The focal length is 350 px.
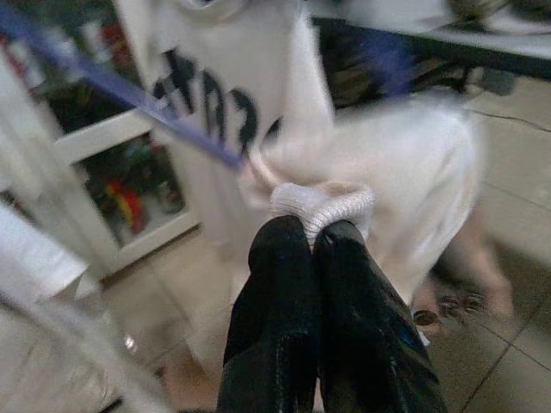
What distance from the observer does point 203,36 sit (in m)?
0.41

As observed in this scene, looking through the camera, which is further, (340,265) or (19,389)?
(19,389)

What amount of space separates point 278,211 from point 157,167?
98.8 centimetres

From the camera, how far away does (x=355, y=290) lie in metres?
0.06

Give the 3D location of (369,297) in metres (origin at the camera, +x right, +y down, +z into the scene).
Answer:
(0.016, 0.016, 0.062)

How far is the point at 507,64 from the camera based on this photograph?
1.177 ft

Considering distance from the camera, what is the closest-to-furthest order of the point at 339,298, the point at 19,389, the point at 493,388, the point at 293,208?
1. the point at 339,298
2. the point at 293,208
3. the point at 19,389
4. the point at 493,388

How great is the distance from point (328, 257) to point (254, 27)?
0.37m

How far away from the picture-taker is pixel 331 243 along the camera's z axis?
0.247 ft

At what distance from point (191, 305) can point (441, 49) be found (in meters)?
0.82

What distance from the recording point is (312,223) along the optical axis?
0.08m

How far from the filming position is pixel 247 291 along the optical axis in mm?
69

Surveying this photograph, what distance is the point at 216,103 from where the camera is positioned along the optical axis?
0.49 m

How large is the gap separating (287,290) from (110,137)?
93.0 centimetres

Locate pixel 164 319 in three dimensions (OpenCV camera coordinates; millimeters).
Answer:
(-303, 298, 915)

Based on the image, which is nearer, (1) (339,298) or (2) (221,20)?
(1) (339,298)

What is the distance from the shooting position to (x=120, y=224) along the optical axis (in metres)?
1.02

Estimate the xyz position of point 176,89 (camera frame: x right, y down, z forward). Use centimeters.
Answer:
(-16.0, -18.3, 53.8)

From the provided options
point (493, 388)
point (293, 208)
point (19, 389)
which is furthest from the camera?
point (493, 388)

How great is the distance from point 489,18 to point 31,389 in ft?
2.08

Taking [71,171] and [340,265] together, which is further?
[71,171]

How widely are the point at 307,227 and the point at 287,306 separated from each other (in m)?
0.03

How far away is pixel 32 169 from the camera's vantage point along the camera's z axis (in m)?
0.79
